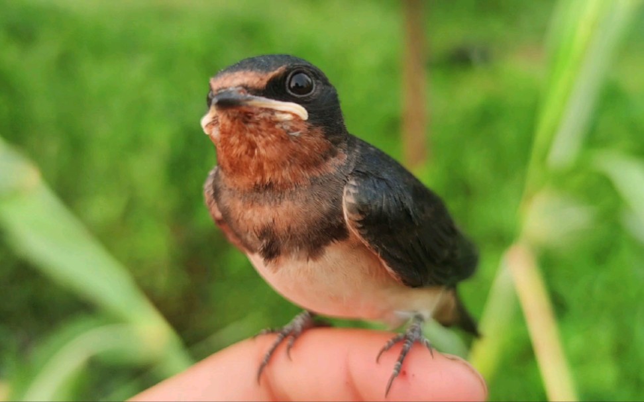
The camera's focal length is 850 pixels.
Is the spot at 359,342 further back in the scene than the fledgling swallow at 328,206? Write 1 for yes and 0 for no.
1
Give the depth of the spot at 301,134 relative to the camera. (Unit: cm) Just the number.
16.1
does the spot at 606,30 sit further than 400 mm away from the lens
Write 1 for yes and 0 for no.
0
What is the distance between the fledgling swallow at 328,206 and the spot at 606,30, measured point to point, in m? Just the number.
0.112
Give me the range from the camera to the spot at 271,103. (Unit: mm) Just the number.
153
